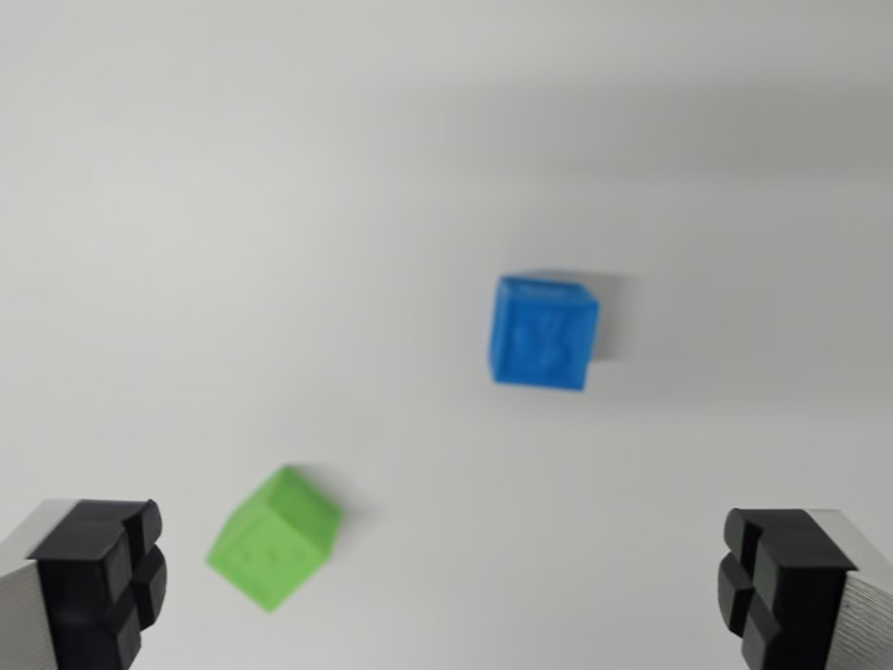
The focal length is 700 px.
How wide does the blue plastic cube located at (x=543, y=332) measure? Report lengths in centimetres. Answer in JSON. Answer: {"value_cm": 5.8}
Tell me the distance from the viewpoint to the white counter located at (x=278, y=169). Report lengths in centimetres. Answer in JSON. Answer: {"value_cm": 42.6}
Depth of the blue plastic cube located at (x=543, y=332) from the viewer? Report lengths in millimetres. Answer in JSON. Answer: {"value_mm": 404}
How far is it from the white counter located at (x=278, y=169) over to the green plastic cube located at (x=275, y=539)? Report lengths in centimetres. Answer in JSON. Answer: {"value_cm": 22.4}
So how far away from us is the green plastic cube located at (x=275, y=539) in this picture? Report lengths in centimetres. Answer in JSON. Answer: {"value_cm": 43.2}
